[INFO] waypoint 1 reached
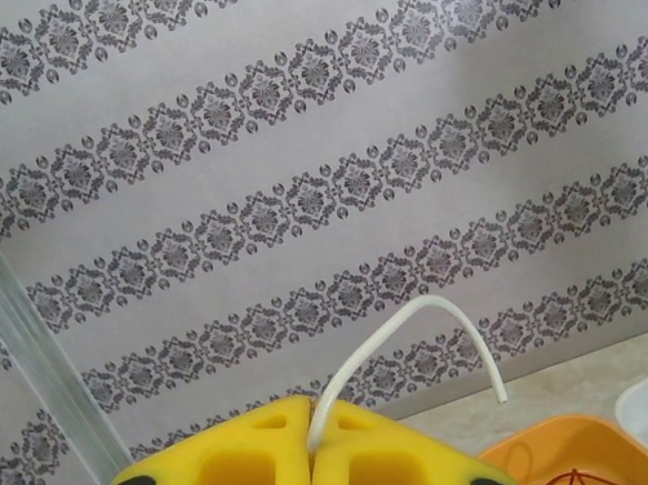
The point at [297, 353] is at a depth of 673 mm.
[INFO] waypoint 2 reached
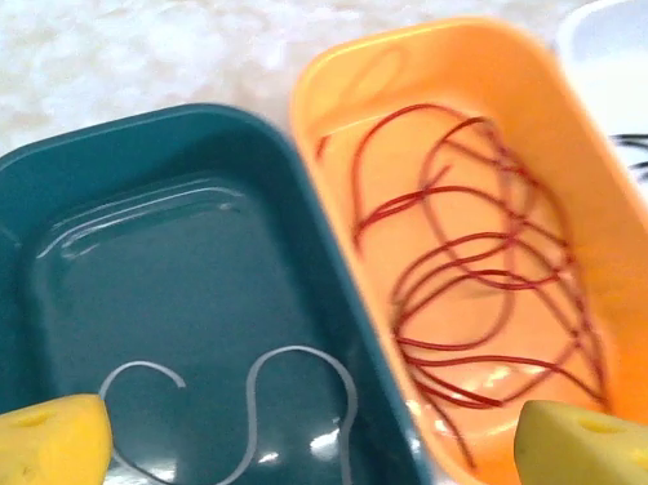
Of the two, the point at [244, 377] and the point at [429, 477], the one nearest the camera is the point at [429, 477].
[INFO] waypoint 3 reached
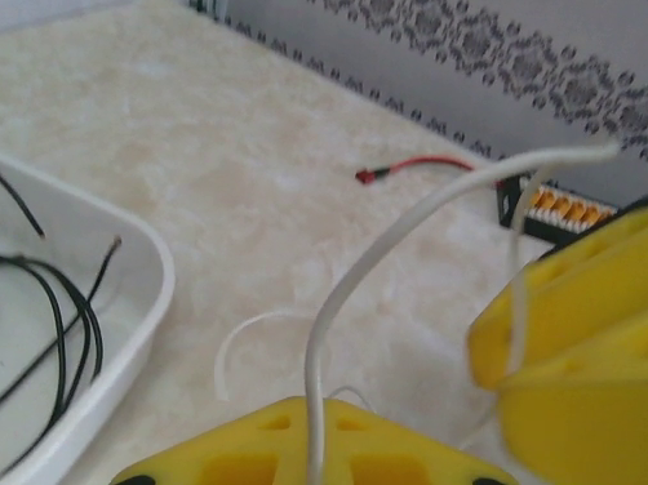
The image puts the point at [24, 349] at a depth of 261 mm.
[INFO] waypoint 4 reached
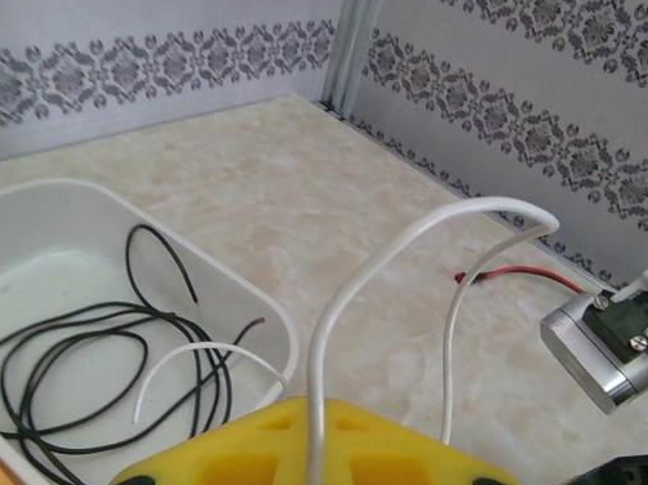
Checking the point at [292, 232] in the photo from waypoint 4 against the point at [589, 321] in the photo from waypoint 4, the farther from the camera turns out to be the point at [292, 232] in the photo from waypoint 4.
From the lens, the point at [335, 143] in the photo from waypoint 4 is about 644 mm away.
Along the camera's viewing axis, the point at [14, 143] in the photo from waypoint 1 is 563 mm out.
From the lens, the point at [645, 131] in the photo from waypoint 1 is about 603 mm away.
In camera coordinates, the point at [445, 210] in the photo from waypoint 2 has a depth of 323 mm.
